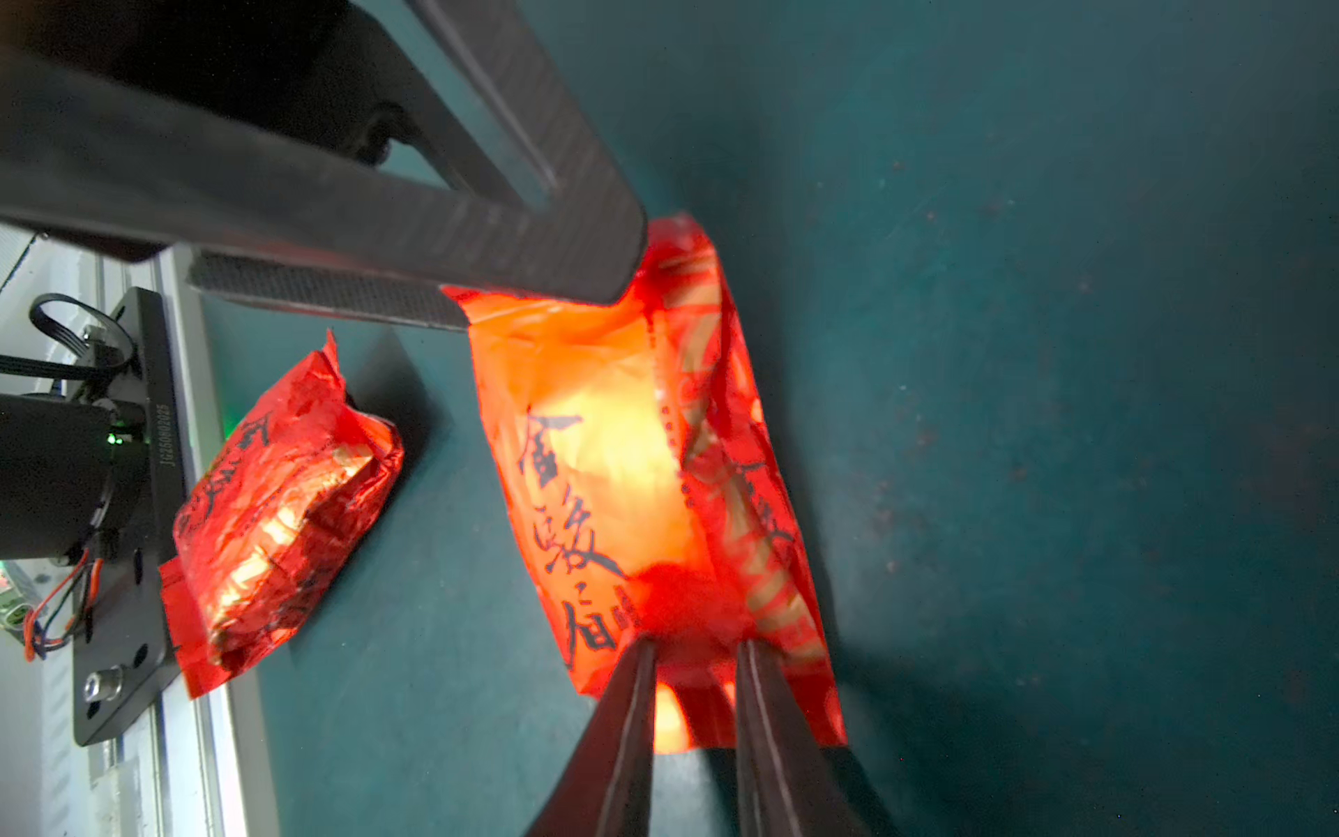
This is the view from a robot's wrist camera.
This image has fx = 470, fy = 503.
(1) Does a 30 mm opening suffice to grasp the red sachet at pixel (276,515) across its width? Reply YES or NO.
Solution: NO
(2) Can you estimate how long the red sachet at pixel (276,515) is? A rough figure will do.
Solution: About 89 mm
